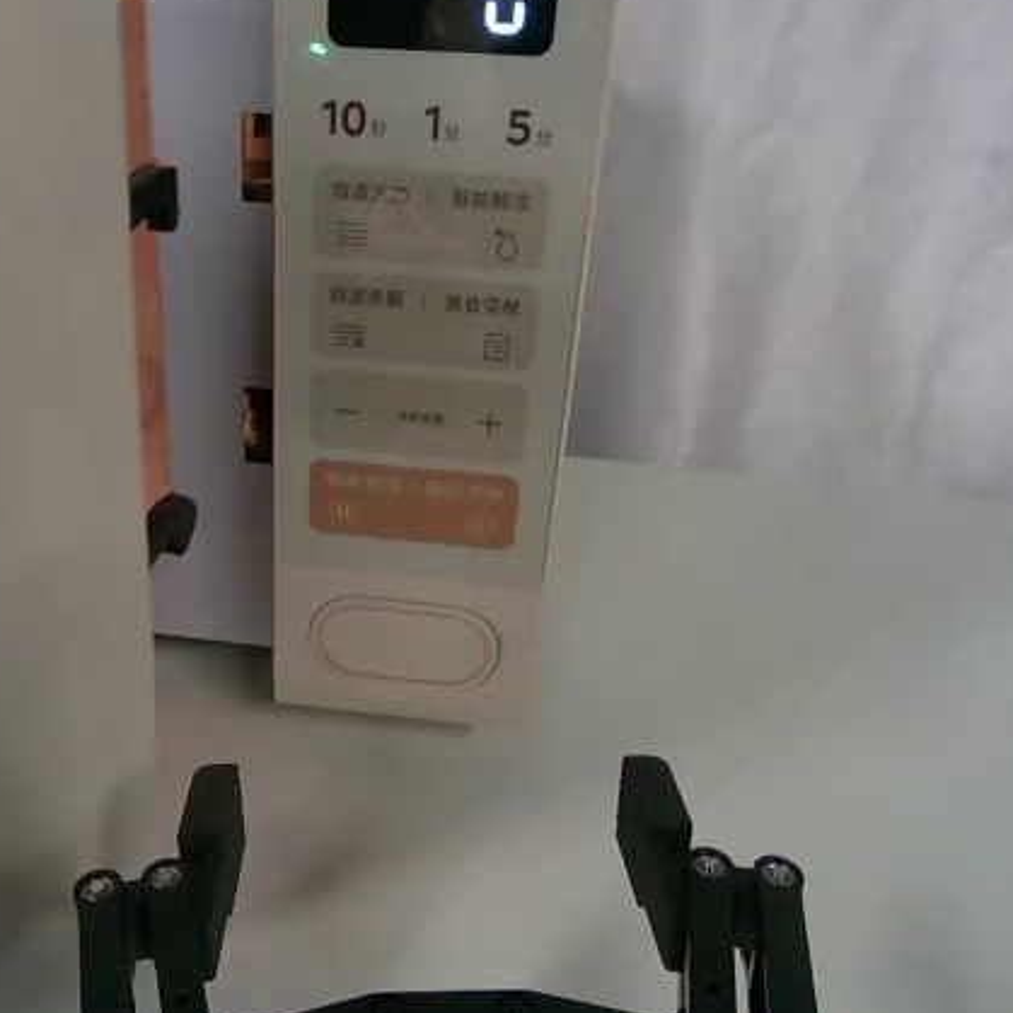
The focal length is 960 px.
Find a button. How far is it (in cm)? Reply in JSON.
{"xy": [373, 637], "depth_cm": 28.9}
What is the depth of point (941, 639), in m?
0.384
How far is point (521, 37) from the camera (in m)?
0.220
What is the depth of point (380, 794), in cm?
28.8
